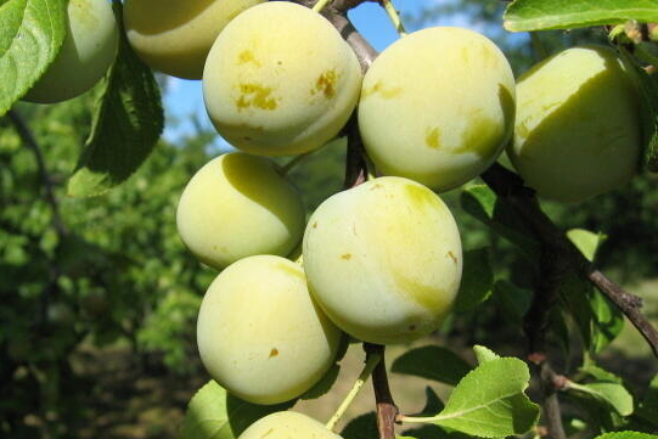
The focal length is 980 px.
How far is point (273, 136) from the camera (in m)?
0.23
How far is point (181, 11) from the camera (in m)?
0.25
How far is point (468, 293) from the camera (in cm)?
27.3
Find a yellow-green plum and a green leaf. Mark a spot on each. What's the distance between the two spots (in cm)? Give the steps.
Yellow-green plum: pixel (383, 259), depth: about 21.9 cm
Green leaf: pixel (119, 127), depth: about 30.0 cm
Difference across the image: about 8.1 cm
Depth difference = 30.0 - 21.9 = 8.1 cm
Total distance = sqrt(difference across the image^2 + depth difference^2) = sqrt(8.1^2 + 8.1^2) = 11.5 cm
